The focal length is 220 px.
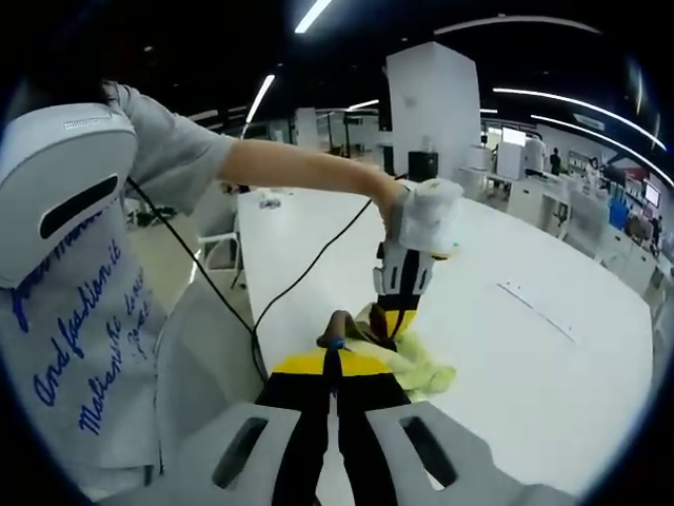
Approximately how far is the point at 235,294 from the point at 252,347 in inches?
45.00

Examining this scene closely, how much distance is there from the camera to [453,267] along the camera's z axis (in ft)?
1.833

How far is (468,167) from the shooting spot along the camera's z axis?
7.341ft

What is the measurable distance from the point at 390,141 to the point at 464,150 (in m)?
1.313

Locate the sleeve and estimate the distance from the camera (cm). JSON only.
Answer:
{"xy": [170, 148], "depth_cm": 20.1}

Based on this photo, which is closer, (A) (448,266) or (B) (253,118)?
(A) (448,266)

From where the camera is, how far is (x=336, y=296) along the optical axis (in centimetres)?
50.9

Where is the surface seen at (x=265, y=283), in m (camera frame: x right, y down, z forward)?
(-0.182, 0.082, 0.575)

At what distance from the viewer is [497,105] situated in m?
3.710

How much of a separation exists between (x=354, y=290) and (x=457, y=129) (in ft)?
9.911

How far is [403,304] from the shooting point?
26.3 centimetres

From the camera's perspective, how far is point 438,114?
7.347 feet

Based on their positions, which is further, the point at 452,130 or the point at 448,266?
the point at 452,130

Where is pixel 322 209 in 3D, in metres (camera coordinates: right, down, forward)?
(-0.053, -0.211, 1.068)

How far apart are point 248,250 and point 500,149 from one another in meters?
2.567

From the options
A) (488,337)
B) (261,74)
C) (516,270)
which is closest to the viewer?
(488,337)

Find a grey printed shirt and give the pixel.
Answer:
(84, 316)

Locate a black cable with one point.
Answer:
[310,268]

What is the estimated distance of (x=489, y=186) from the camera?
3604 millimetres

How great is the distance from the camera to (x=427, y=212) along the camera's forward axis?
18.5 cm
